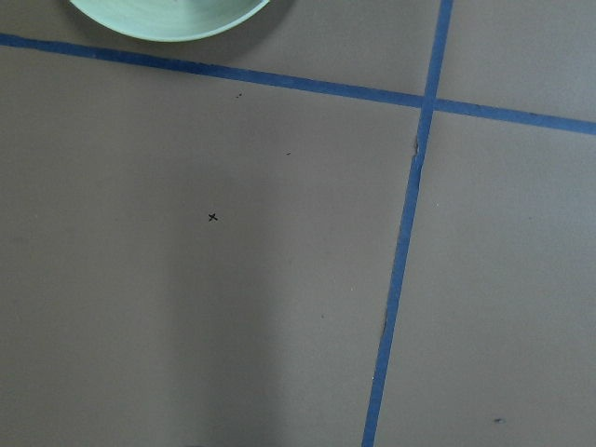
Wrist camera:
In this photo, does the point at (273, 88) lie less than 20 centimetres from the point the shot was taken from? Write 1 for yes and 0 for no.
0
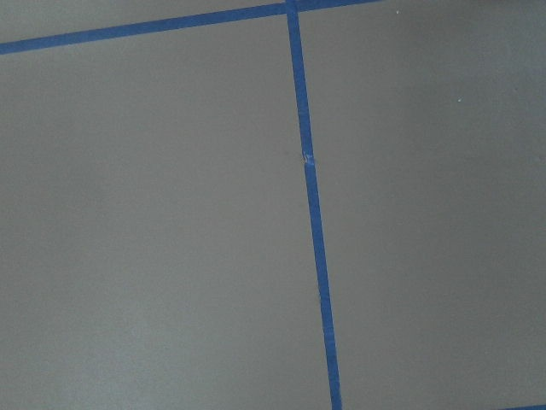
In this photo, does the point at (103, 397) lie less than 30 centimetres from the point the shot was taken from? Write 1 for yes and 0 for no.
0
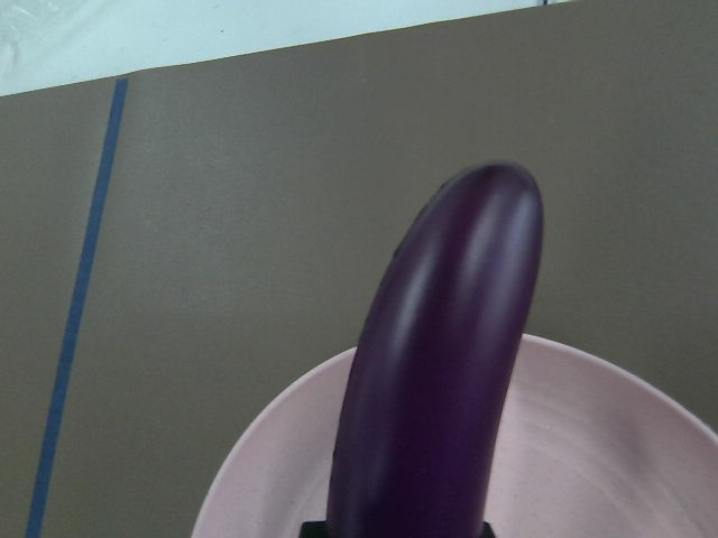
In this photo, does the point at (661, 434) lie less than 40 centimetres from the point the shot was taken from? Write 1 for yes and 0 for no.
1
